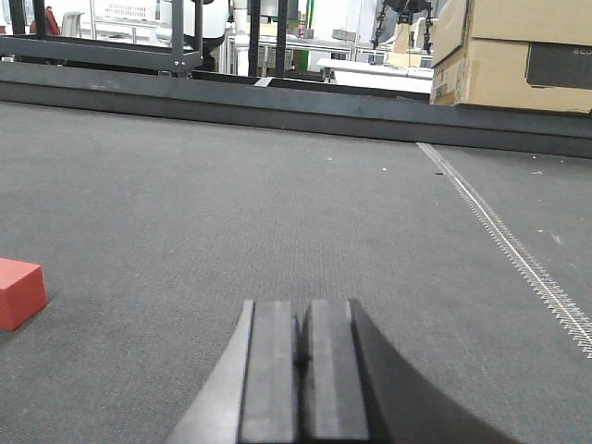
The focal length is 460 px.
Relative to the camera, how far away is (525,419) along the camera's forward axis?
0.288m

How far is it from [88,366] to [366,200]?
0.408 metres

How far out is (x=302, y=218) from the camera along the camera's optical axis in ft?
1.781

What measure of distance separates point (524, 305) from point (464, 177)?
0.370 m

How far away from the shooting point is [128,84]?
936mm

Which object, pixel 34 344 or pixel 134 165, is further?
pixel 134 165

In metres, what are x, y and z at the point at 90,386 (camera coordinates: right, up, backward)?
(-0.126, -0.110, -0.283)

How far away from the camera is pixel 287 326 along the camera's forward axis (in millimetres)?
99

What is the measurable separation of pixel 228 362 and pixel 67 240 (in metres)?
0.416

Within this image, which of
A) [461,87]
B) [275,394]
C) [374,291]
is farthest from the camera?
[461,87]

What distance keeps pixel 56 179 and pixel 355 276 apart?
0.410 metres

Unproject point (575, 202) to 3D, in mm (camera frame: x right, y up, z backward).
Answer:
(406, 7, -670)

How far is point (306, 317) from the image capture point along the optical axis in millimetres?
106

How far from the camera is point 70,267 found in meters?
0.405

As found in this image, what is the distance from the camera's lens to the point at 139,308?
0.358 meters

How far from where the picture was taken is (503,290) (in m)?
0.430

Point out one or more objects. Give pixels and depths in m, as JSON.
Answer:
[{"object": "pale stitched strip", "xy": [518, 260], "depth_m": 0.489}]

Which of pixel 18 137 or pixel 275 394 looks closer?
pixel 275 394
